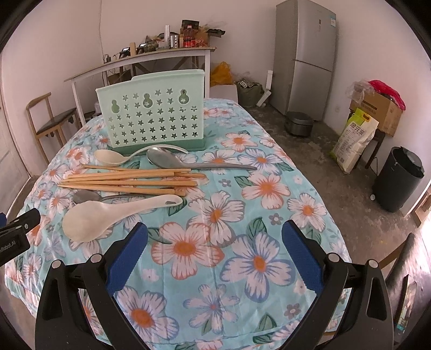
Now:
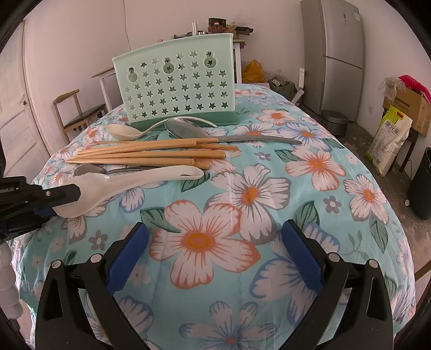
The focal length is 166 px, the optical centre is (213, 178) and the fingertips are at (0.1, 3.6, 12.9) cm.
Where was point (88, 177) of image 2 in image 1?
[90, 205]
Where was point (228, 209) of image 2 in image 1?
[202, 226]
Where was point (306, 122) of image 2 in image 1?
[263, 146]
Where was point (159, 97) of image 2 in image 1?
[139, 127]
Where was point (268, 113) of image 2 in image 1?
[231, 138]
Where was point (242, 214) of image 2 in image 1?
[211, 229]
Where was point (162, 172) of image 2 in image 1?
[152, 201]
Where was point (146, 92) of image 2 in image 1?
[128, 122]
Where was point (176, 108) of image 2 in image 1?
[154, 137]
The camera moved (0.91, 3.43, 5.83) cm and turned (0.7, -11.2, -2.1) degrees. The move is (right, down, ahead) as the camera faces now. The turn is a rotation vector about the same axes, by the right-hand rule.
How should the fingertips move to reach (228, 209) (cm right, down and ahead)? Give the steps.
In image 1: (202, 226)
Lens distortion: too large to triangulate
Estimated depth ≈ 12.0 cm
Right of the camera = (x − centre x) × depth / focal length = (228 − 213) × 12.0 / 166 = 1.1 cm
Down from the camera = (y − centre y) × depth / focal length = (209 − 178) × 12.0 / 166 = 2.2 cm
Offset = (right, down, depth) − fingertips = (1.1, 2.2, 12.0) − (0.1, 3.6, 12.9) = (1.0, -1.4, -0.9) cm
Between the fingers? maybe
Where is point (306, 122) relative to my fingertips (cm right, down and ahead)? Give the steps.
In image 1: (263, 146)
Lens distortion: too large to triangulate
Estimated depth ≈ 22.1 cm
Right of the camera ≈ 14.7 cm
Down from the camera ≈ -8.7 cm
Offset = (right, down, depth) − fingertips = (14.7, -8.7, 22.1) − (0.1, 3.6, 12.9) = (14.6, -12.3, 9.2) cm
Between the fingers? no
